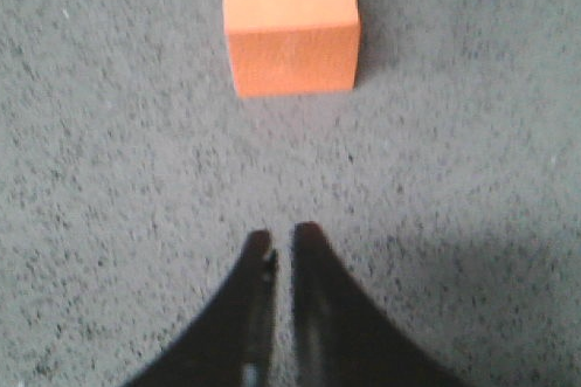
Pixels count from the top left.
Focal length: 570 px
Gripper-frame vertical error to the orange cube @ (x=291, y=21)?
Up: 22 mm

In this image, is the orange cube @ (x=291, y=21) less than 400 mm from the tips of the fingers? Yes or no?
Yes

